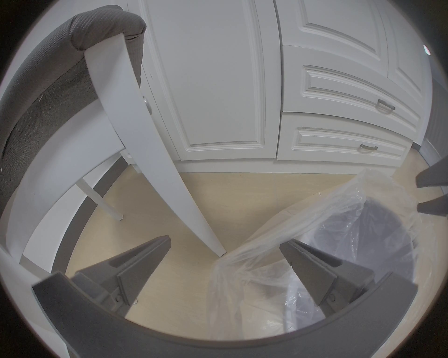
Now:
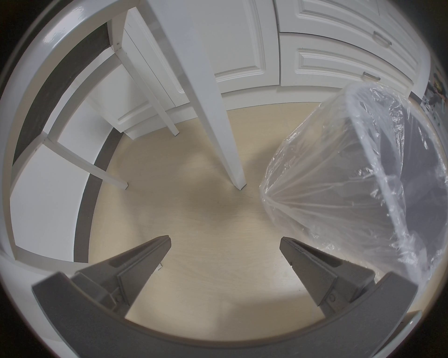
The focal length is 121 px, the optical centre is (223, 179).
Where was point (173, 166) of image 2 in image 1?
[166, 215]
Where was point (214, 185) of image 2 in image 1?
[198, 246]
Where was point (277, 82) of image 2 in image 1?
[274, 156]
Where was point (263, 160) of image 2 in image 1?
[246, 232]
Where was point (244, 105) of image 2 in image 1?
[241, 171]
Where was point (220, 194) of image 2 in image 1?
[201, 256]
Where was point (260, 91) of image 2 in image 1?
[258, 162]
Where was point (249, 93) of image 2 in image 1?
[247, 162]
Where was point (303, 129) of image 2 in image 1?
[290, 205]
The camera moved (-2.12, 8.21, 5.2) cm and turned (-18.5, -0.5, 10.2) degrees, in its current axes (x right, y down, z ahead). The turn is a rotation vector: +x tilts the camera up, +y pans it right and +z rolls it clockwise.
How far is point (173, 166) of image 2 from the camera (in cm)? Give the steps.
Same point in image 1: (166, 215)
Lens distortion: too large to triangulate
Depth ~ 41.3 cm
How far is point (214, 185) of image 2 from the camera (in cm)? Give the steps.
Same point in image 1: (198, 246)
Lens distortion: too large to triangulate
Depth ~ 33.6 cm
